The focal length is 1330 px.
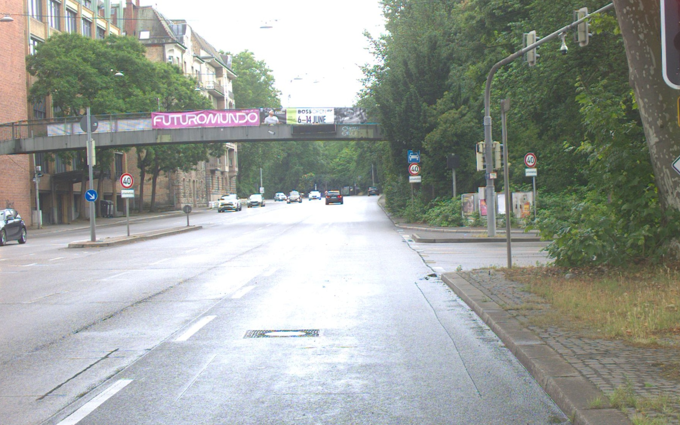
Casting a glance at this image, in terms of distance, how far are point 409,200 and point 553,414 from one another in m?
61.2

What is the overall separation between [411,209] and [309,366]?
58.8m

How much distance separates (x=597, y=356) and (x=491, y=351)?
5.50ft

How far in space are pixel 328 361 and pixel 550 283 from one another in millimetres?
8217

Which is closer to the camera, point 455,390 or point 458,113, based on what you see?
point 455,390

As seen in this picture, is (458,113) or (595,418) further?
(458,113)

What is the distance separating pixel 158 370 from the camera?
11797 mm

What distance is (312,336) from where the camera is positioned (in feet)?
47.6

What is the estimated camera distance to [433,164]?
6320cm

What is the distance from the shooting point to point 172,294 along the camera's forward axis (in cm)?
2128

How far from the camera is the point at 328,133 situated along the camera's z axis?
74758 millimetres

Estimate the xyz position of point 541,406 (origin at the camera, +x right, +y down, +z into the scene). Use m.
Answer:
(1.43, 1.37, 9.42)

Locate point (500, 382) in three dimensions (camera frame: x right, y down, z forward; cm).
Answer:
(130, 136, 1069)

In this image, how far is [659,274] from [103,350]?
10.6m

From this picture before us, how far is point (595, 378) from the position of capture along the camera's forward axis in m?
10.0

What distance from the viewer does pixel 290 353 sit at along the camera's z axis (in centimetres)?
1315

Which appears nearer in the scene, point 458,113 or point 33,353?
point 33,353

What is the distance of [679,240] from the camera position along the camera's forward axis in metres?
22.0

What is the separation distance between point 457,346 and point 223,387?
131 inches

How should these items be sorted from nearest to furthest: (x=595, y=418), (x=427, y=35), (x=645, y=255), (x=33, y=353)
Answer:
(x=595, y=418) → (x=33, y=353) → (x=645, y=255) → (x=427, y=35)

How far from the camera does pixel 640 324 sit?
44.0 ft

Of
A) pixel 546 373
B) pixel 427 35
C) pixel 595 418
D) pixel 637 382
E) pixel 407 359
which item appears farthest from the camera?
pixel 427 35

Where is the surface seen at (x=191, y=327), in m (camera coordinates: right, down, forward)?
(-1.74, 1.34, 15.62)
